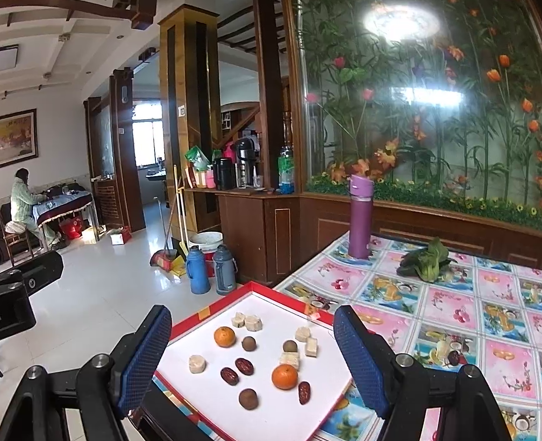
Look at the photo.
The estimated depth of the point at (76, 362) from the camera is 3.3 ft.
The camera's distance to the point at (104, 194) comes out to 11.6 ft.
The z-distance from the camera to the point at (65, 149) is 11.3 ft.
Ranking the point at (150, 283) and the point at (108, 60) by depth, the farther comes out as the point at (108, 60).
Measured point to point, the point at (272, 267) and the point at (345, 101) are 4.0 ft apart.
